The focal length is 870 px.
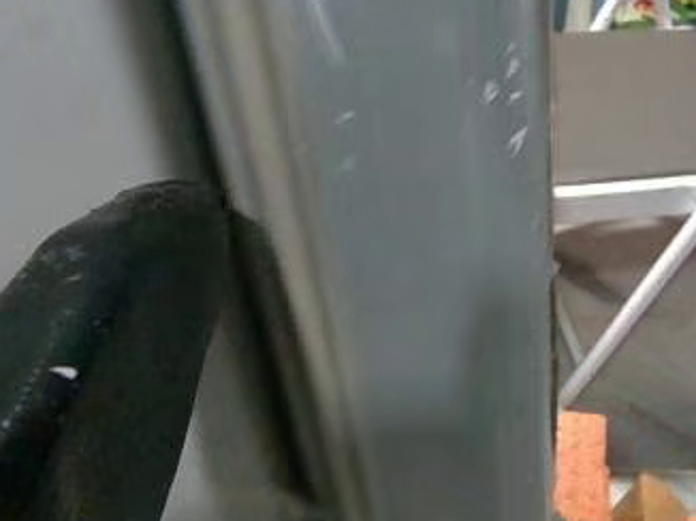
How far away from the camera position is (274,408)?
129 millimetres

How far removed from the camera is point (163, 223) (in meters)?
0.087

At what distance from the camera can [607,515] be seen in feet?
2.734

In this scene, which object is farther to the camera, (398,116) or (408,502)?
(408,502)

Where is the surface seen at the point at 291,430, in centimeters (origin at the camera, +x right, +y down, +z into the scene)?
(-0.8, 2.5, 13.2)

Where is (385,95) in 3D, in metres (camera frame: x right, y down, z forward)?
(0.004, -0.019, 0.097)

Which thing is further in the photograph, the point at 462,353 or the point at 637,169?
the point at 637,169

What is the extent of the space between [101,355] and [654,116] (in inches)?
35.38

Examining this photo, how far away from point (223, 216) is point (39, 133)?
0.083 feet

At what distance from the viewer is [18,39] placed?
9.5cm

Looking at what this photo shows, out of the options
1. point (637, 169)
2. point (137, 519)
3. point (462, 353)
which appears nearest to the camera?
point (137, 519)

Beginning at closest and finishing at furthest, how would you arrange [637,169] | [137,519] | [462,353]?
[137,519] < [462,353] < [637,169]

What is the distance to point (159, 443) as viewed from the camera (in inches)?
3.34

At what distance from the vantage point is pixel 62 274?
0.076 metres

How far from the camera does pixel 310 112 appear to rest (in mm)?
99

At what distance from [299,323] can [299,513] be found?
44 millimetres

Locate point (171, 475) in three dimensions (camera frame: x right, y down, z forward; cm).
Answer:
(-1.7, 2.1, 9.1)

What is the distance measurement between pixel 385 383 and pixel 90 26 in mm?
61

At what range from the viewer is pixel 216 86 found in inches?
3.73

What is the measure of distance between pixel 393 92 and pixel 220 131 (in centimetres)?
2.0

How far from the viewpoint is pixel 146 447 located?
81 millimetres

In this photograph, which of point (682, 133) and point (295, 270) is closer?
point (295, 270)
